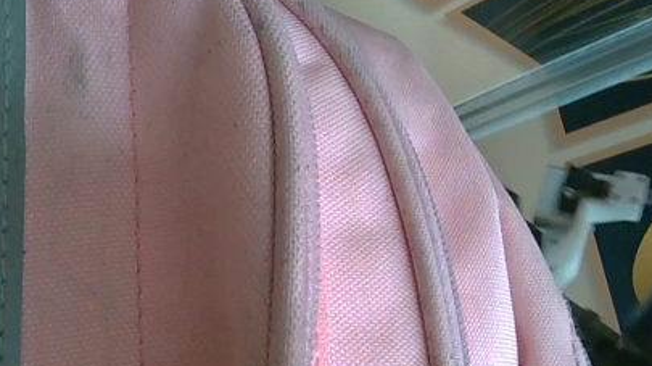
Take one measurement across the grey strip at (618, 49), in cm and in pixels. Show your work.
Physical span ~ 5.3 cm
Opposite edges: (612, 34), (629, 77)
Apparent span = sqrt((629 - 612)**2 + (77 - 34)**2) = 46 px
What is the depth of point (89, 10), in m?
0.117
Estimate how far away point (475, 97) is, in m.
0.794
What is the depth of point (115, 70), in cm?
11.8
